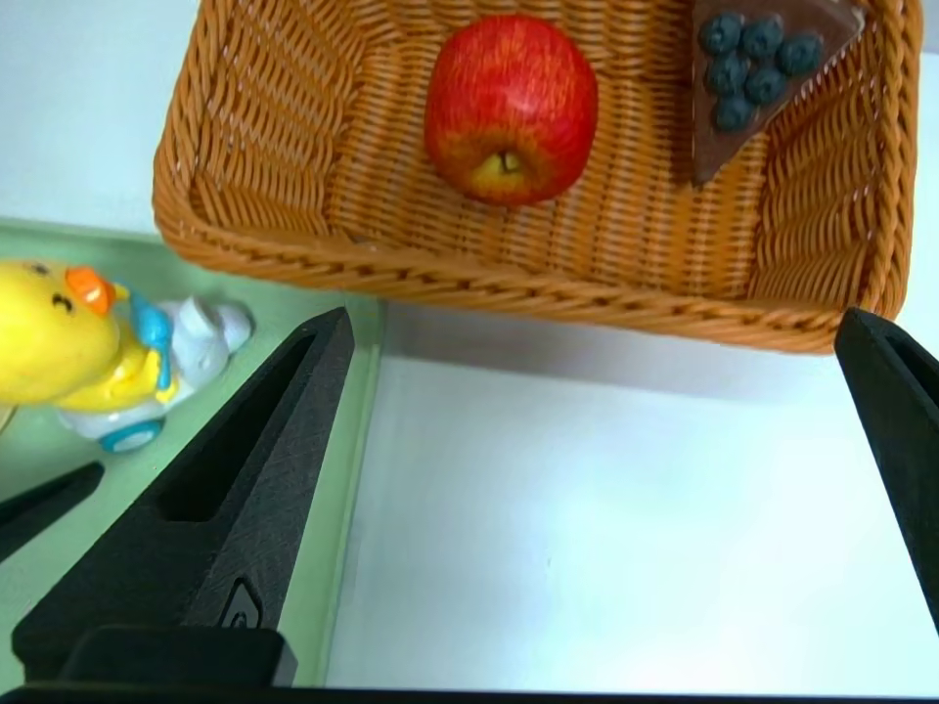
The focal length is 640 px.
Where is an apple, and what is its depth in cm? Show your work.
Position in the image: (513, 86)
Edge pixels: (426, 98), (596, 121)
Size in pixels = sqrt((596 - 426)^2 + (121 - 98)^2) = 172 px
True size: about 7.2 cm
Distance from the camera = focal length * true size / size in pixels = 640 * 7.2 / 172 = 26.8 cm
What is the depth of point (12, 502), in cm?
24.0
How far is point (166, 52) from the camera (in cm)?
36.4
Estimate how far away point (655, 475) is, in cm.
31.1
